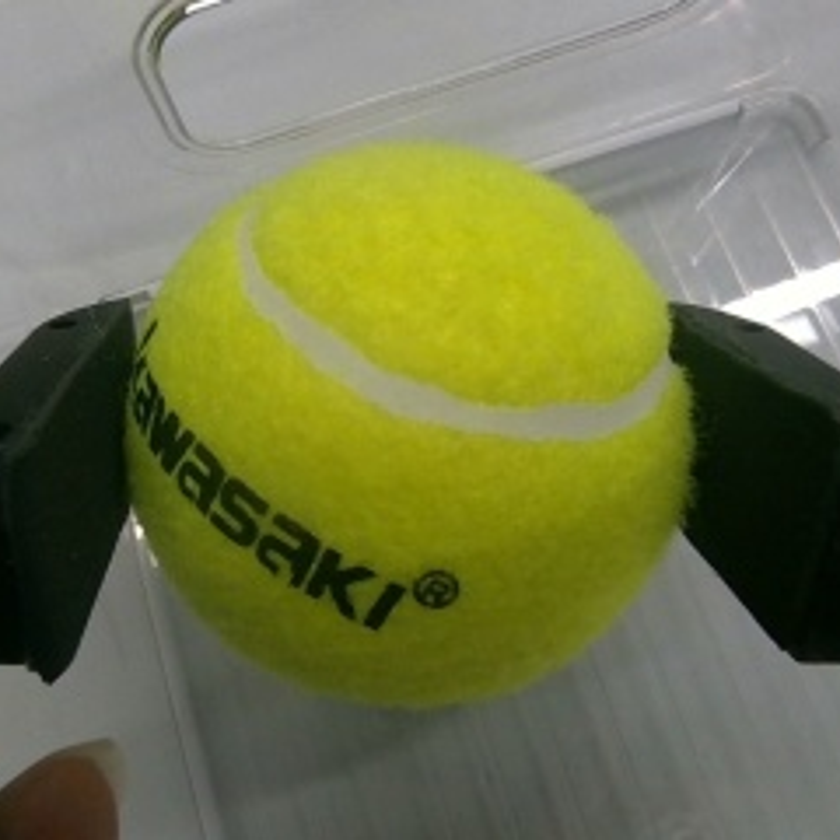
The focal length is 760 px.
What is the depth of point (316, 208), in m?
0.089
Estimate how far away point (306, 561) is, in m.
0.081
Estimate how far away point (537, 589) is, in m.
0.082
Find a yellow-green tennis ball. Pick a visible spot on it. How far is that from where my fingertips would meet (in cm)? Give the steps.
Where the fingertips would meet: pixel (380, 387), depth ≈ 10.8 cm
Yellow-green tennis ball: pixel (411, 428), depth ≈ 7.8 cm
Ahead = object depth - fingertip depth = 7.8 - 10.8 = -3.0 cm
Right of the fingertips ≈ 0.2 cm
Down from the fingertips ≈ 0.5 cm
Distance = √(ahead² + right² + down²) = √((-3.0)² + 0.2² + 0.5²) = 3.0 cm
